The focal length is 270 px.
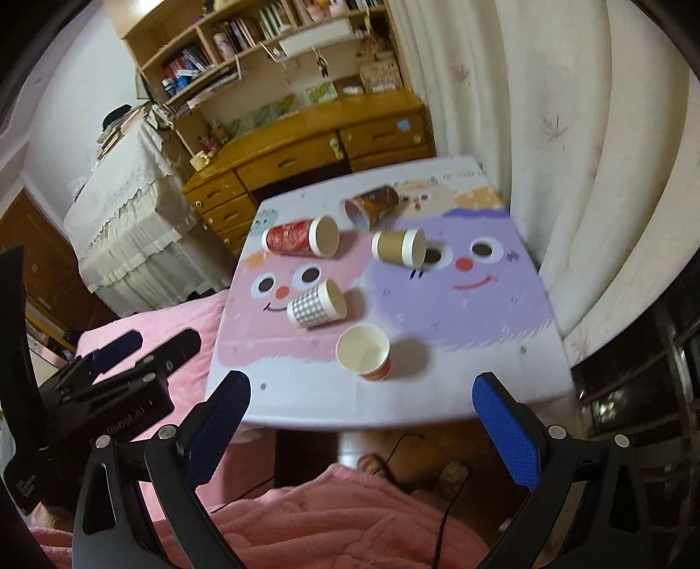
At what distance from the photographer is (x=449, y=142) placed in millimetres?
730

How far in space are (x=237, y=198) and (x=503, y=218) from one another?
125.2 cm

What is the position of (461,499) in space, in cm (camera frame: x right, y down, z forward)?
(39.4, 76.2, 75.9)

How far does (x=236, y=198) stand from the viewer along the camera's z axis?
1.238 m

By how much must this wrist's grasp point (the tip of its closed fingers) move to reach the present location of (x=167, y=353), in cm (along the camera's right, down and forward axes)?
(-11.9, -0.3, 0.3)

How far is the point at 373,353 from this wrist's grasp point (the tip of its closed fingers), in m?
0.286

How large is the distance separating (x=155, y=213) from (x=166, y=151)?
0.382 m

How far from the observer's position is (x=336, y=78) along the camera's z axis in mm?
1218

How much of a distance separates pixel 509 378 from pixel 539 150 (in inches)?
15.10

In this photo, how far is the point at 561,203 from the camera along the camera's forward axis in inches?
11.73

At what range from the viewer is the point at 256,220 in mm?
801

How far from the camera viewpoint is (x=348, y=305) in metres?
0.514

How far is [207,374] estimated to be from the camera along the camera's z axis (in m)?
0.697

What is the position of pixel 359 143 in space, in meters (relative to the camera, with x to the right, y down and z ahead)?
(0.004, -0.686, 1.040)

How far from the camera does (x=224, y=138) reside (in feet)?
4.635

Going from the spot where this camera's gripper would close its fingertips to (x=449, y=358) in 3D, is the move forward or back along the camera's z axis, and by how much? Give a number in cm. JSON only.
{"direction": "forward", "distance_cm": 27.6}

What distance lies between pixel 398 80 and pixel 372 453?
1.855 metres

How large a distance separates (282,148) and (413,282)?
0.965 meters

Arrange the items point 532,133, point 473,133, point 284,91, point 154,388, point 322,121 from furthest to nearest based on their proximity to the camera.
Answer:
point 284,91, point 322,121, point 473,133, point 532,133, point 154,388

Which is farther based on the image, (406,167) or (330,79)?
(330,79)

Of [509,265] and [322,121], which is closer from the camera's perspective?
[509,265]

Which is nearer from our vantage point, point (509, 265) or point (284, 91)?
point (509, 265)

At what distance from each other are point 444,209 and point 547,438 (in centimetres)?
60.1

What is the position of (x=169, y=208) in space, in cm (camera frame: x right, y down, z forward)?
(-109.2, -52.5, 120.3)

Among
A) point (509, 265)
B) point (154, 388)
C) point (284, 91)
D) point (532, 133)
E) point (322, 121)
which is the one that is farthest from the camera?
point (284, 91)

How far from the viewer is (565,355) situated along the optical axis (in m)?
0.340

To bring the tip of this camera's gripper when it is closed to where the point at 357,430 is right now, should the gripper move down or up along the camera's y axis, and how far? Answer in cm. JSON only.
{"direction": "down", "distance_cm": 17.9}
